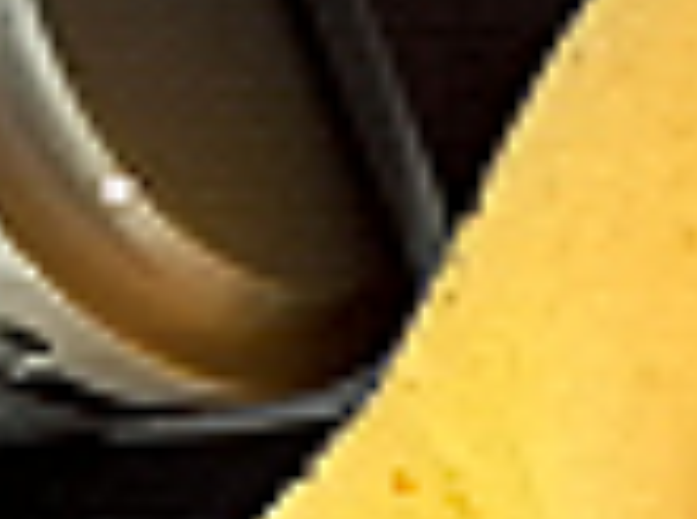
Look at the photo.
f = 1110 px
Input: Which one is more distant from the lens: the surface at (209,500) or the surface at (437,221)?
Output: surface at (209,500)
Input: What's the straight distance from the surface at (234,183) over to the surface at (171,170)? (in centimeters) Leave out the unit.
Output: 1.0
Input: How far off is the surface at (234,183) from whoever took this picture? (in centimeters) Leave out the unit.
Output: 15.7
Input: The surface at (196,56) is how far from the camera? (in centimeters) Leave out the unit.
Output: 15.6
Input: Depth of the surface at (133,196) from the viewer? (in centimeters) Leave out the unit.
Output: 14.6
Input: Measure the surface at (133,145) to the surface at (196,56), straight line. (in centimeters) Leave out the unit.
Output: 1.8
Input: What is the distance between the camera and the surface at (171,170)? (in centimeters) Leave out the unit.
Output: 15.0
Input: Depth to the surface at (133,145), please. (in centimeters) Leave out the unit.
Output: 14.6
